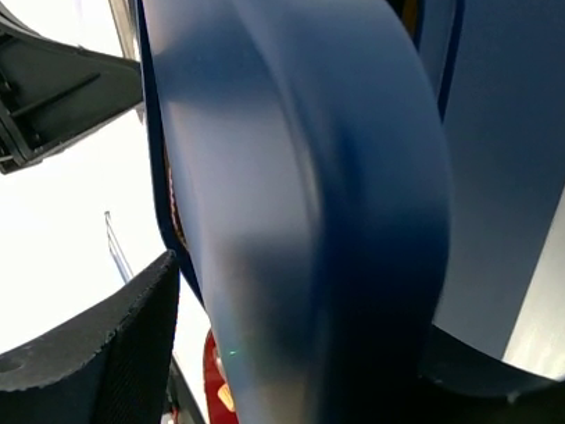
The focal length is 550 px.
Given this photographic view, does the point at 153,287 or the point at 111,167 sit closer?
the point at 153,287

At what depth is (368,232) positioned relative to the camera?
58mm

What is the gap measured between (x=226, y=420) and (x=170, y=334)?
353 millimetres

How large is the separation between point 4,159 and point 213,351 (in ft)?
0.69

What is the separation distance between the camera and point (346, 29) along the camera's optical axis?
0.214 ft

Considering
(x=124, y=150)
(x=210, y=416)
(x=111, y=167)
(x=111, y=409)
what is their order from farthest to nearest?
(x=111, y=167) → (x=124, y=150) → (x=210, y=416) → (x=111, y=409)

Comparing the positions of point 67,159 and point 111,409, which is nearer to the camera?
point 111,409

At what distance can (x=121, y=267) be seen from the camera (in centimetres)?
83.2

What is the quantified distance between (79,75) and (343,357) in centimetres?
25.8

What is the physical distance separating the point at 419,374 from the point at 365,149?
0.099 feet

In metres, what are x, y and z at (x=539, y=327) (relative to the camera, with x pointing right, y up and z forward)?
(0.077, -0.035, 0.167)

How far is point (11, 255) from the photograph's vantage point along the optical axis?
0.83 metres

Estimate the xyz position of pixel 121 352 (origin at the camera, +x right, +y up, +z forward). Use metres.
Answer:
(-0.025, -0.022, 0.083)

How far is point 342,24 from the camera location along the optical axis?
66mm

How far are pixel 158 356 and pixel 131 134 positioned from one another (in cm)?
49.0

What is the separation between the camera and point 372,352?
0.07m

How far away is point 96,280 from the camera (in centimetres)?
93.8

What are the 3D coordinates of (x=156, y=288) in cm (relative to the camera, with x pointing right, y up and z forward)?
(-2.6, -1.6, 11.0)

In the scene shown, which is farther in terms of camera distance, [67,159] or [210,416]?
[67,159]

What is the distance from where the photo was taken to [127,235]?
75.0cm

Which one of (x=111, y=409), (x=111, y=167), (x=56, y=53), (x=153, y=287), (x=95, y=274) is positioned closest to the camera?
(x=111, y=409)

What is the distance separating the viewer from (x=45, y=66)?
27.6 centimetres

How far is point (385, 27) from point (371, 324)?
3.6 cm
